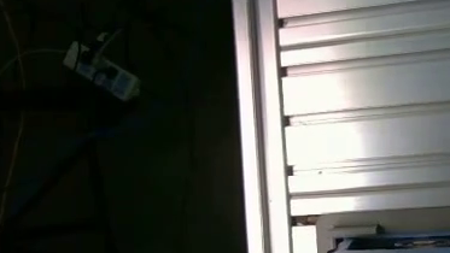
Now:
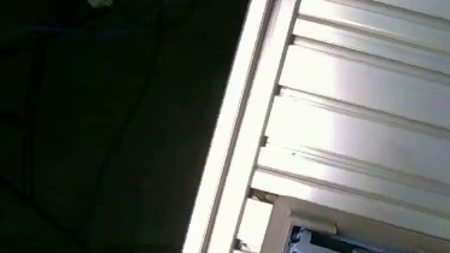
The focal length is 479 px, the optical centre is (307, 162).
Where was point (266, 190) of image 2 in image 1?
[306, 214]
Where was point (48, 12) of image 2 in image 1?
[90, 119]
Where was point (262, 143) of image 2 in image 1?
[288, 173]
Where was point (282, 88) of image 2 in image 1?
[290, 118]
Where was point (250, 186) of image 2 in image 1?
[290, 215]
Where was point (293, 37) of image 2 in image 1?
[284, 69]
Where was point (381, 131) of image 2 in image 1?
[392, 125]
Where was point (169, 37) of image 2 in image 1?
[198, 103]
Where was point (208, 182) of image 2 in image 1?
[253, 224]
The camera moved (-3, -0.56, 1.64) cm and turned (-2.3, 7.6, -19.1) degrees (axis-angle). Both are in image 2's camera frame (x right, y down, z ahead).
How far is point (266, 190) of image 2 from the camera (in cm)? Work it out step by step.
In image 1: (306, 214)
Lens distortion: small
Corrected for the turn = (306, 214) rotated by (2.3, -7.6, 19.1) degrees = (229, 182)
Disparity in x = 229 - 266 = -37 px
Pixels from centre = 229 - 307 = -78 px
Depth = (focal length * move right - pixels from centre * move ahead) / disparity = (479 * (-3) - (-78) * 1.64) / (-37) = (-1437 - (-127.92)) / (-37) = -1309.08 / (-37) = 35.4 cm
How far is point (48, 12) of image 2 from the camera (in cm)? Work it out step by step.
In image 1: (90, 119)
Lens distortion: small
Corrected for the turn = (90, 119) rotated by (2.3, -7.6, 19.1) degrees = (39, 11)
Disparity in x = 39 - 48 = -9 px, too small to triangulate
Estimated depth ~ 119.7 cm
